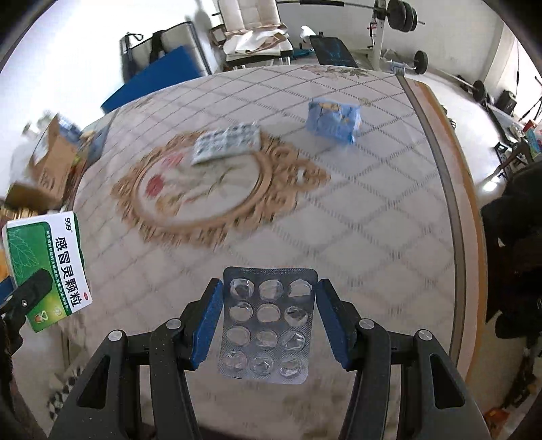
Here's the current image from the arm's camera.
### Give a pixel on a crumpled blue wrapper, and its distance along the optical axis in centimeters. It may not be in the frame, in which case answer can't see it.
(334,118), 27.7 cm

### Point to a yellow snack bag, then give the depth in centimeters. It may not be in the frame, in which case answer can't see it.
can't see it

### Camera distance of the surface at (172,343)?
Approximately 6.2 cm.

### Give me the depth of the surface at (163,305).
Approximately 26.4 cm.

